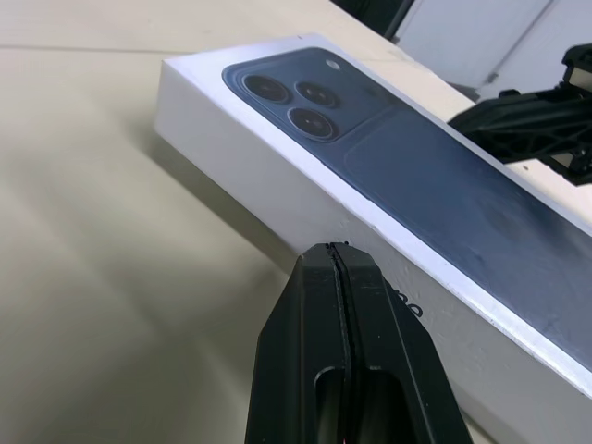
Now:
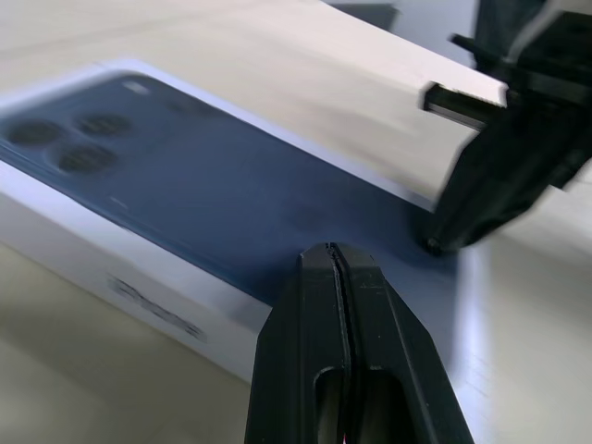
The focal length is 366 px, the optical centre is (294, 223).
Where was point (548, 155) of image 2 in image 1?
out of view
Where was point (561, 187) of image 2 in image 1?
out of view
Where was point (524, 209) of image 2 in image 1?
out of view
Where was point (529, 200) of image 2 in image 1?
out of view
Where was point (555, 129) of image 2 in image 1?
out of view
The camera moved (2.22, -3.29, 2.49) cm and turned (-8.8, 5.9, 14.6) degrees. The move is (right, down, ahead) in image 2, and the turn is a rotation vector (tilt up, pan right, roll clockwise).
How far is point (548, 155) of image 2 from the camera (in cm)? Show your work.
Same point in image 1: out of view, so can't triangulate
Estimated depth ~ 12.1 cm
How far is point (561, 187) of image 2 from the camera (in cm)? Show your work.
Same point in image 1: out of view, so can't triangulate
Estimated depth ~ 12.9 cm
